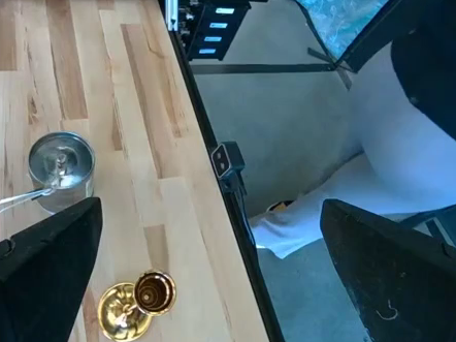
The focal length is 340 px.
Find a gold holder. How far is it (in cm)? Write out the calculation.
Pixel: (131, 318)
Endpoints: (118, 284), (151, 320)
Size in pixels = √((151 − 118)² + (320 − 284)²) = 49 px
Real size ≈ 6.2 cm
Distance from the camera = focal length × real size / size in pixels = 340 × 6.2 / 49 = 43.0 cm
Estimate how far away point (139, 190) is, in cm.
50.1
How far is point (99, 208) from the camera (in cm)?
10.8
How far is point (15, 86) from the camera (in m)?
0.529
